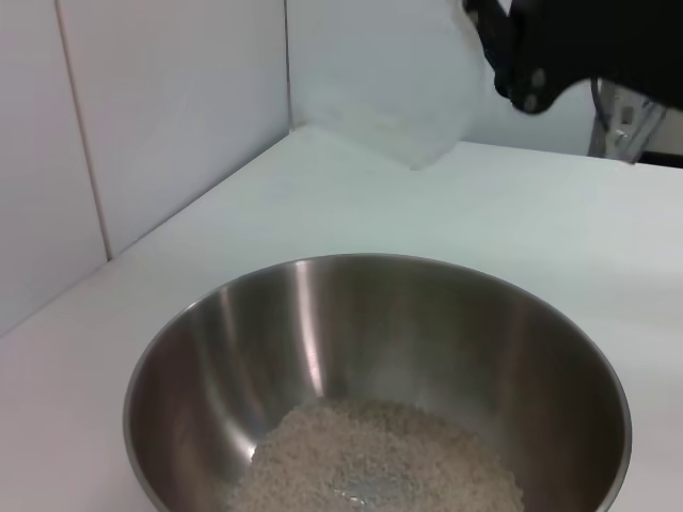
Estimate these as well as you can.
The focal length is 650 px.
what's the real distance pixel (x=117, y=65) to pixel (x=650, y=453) 47.5 centimetres
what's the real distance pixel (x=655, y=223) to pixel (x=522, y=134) 25.5 centimetres
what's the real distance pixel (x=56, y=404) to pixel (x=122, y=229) 20.1 centimetres
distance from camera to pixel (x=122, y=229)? 57.8 centimetres
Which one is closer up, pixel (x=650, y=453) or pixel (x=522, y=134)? pixel (x=650, y=453)
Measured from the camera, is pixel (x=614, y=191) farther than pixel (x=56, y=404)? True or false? true
